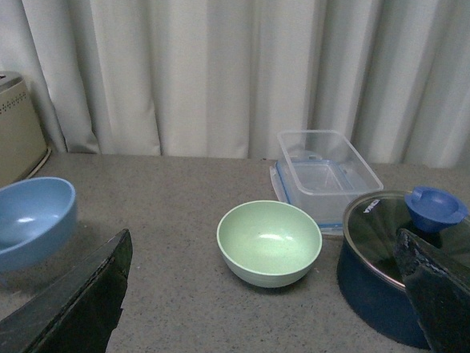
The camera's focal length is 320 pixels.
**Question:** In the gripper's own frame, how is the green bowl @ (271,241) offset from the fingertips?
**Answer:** right by 0.051 meters, down by 0.265 meters, forward by 0.278 meters

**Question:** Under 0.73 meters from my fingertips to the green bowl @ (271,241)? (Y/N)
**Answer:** Y

